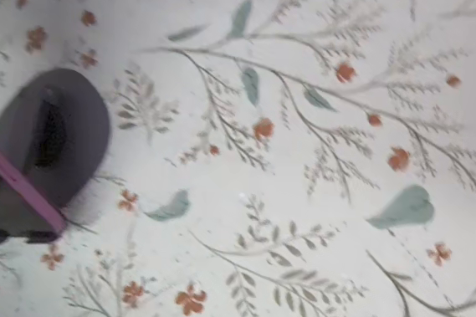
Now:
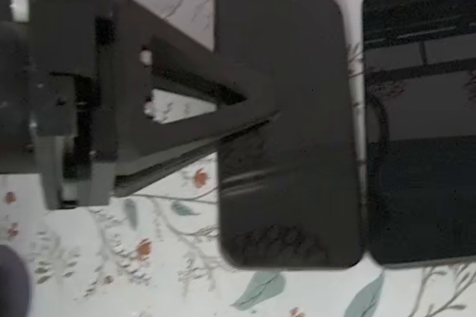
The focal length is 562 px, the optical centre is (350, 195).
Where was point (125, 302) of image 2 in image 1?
[232, 180]
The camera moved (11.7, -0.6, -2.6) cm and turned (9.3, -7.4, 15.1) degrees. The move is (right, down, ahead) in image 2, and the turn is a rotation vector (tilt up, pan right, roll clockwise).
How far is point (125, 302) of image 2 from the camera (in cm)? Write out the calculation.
Match in image 1: (232, 180)
Lens distortion: small, but non-square pixels can throw off triangulation
Depth by eye ~ 33.5 cm
